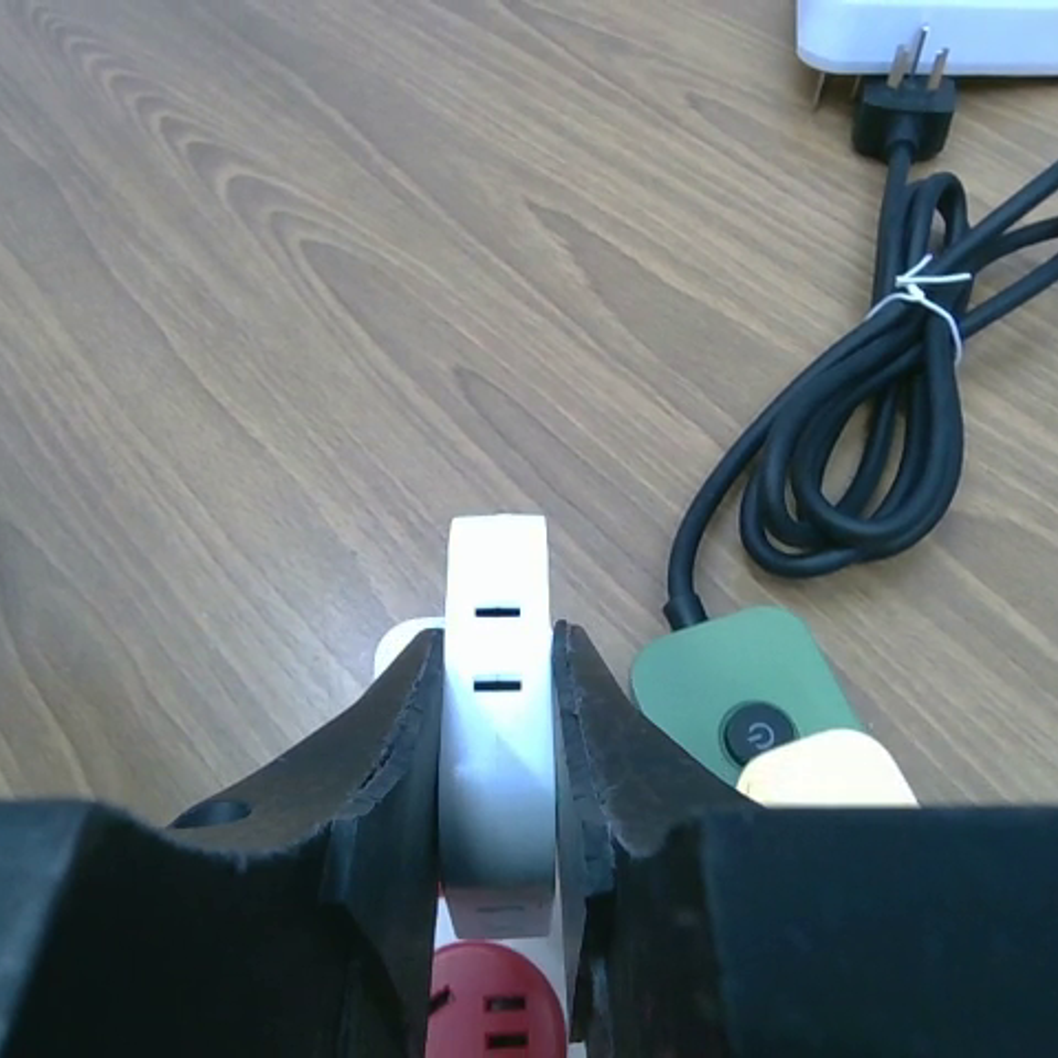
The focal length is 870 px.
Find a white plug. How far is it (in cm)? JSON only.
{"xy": [997, 38], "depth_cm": 32.6}
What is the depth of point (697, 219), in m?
0.325
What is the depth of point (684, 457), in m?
0.269
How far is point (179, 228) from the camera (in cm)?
34.6
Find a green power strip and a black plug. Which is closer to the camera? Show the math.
Green power strip: at (741, 684), depth ≈ 19.9 cm
Black plug: at (909, 104), depth ≈ 31.6 cm
Comparison: 19.9 < 31.6
Answer: green power strip
